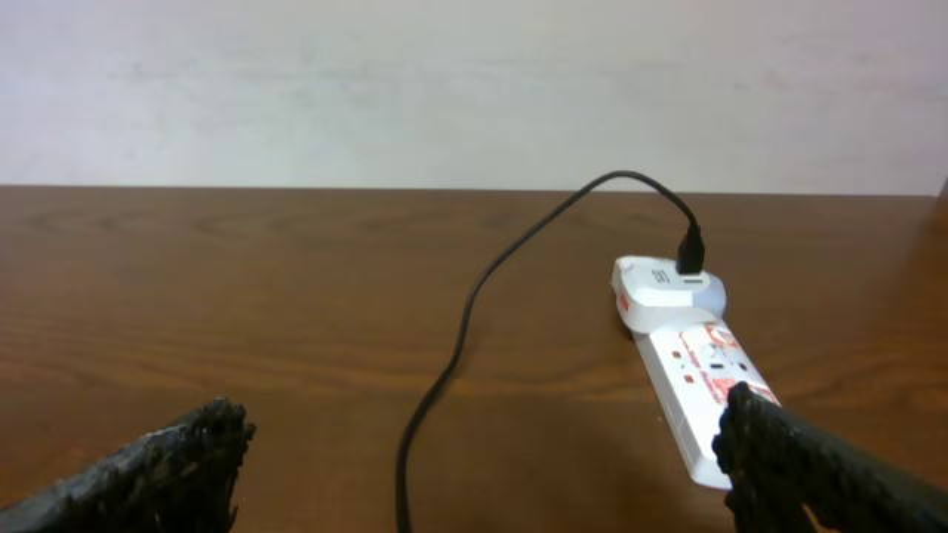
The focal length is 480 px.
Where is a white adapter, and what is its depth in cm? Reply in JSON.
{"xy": [670, 304], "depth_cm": 31.2}
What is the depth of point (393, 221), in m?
0.54
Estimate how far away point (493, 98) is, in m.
0.56
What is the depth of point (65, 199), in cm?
60.8
